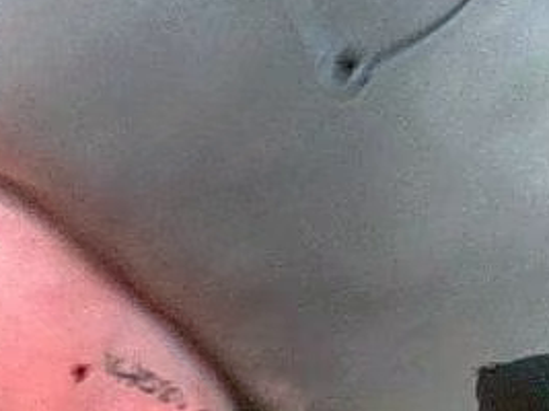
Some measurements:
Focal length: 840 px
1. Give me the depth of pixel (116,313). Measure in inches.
16.9 inches or so.
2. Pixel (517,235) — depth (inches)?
Pixel (517,235) sits about 15.2 inches away.
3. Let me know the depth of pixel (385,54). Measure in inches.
Roughly 13.3 inches.
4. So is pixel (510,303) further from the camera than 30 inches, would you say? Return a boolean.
false
